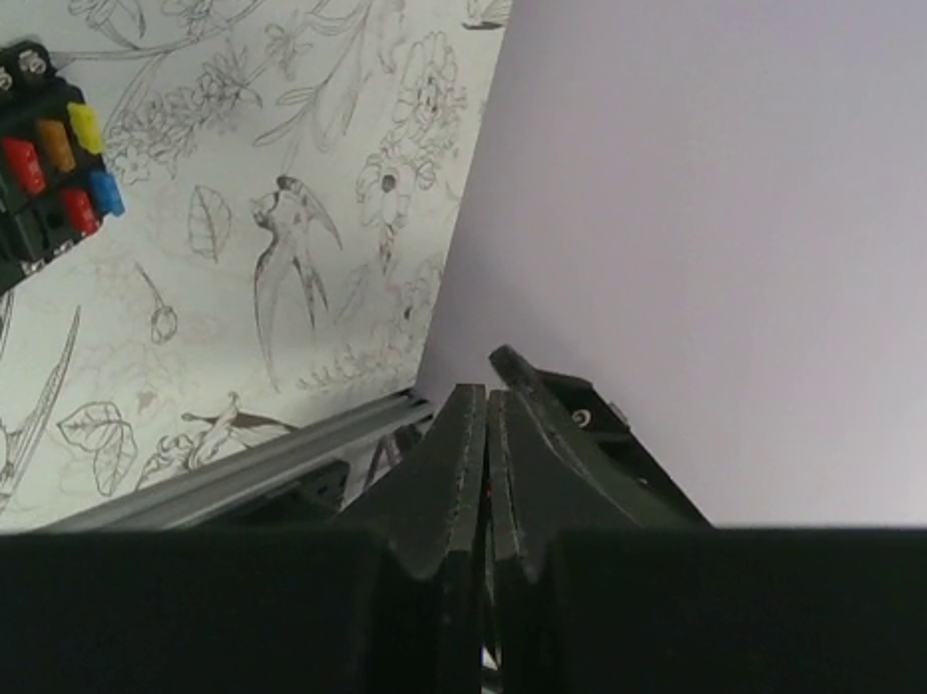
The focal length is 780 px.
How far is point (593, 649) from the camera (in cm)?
3.1
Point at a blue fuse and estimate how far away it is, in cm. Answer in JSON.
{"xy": [104, 189], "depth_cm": 31.7}
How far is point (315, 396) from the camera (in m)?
0.605
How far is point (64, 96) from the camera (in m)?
0.294
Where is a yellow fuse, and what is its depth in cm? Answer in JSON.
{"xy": [54, 144], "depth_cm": 28.6}
